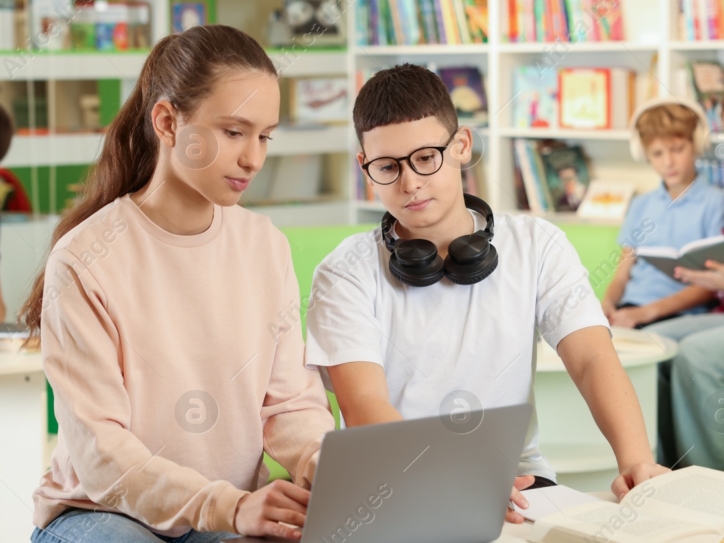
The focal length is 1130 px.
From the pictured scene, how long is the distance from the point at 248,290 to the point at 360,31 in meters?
3.92

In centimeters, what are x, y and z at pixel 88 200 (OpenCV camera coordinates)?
(-44, -11, 179)

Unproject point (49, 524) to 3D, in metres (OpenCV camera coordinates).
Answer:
(-0.46, 0.37, 1.64)

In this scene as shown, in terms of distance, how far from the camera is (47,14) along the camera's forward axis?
15.9 feet

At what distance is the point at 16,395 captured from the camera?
117 inches

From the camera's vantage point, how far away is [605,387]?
5.92ft

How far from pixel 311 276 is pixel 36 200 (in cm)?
244

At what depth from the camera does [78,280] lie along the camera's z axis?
62.6 inches

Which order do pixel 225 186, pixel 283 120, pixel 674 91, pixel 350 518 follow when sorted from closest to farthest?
pixel 350 518 → pixel 225 186 → pixel 674 91 → pixel 283 120

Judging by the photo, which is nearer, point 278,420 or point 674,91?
point 278,420

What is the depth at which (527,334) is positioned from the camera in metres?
1.90

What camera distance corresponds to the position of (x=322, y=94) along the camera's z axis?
5449 millimetres

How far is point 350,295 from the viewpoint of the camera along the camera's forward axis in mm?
1860

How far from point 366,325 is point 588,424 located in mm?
1370

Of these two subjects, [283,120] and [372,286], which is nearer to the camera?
[372,286]

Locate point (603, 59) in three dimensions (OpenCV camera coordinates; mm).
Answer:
(1066, -935, 5017)

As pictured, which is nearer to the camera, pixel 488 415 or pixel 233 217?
pixel 488 415

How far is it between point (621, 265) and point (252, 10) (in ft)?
7.58

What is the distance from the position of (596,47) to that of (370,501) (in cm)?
390

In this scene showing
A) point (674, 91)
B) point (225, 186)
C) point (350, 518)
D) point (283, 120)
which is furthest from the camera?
point (283, 120)

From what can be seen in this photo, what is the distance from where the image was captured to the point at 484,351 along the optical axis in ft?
6.16

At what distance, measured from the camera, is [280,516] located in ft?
4.62

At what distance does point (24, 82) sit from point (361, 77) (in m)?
1.59
